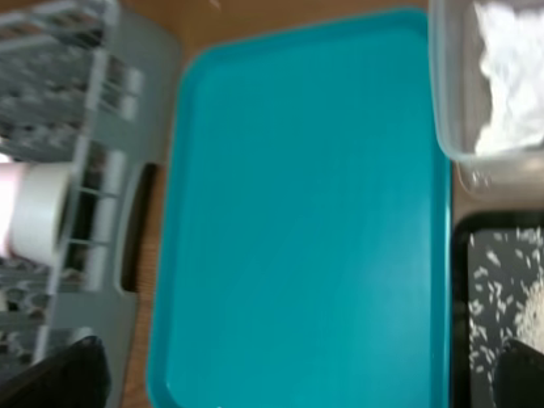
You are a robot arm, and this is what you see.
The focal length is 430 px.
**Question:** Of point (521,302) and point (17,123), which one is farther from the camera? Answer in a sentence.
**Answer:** Out of point (17,123) and point (521,302), the one further from the camera is point (17,123).

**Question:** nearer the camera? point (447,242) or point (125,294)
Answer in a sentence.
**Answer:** Depth-wise, of point (447,242) and point (125,294), the nearer is point (447,242).

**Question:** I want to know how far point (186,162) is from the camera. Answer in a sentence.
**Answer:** The range from the camera to point (186,162) is 50.2 cm.

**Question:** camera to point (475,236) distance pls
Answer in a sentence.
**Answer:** The camera sees point (475,236) at a depth of 33.9 cm.

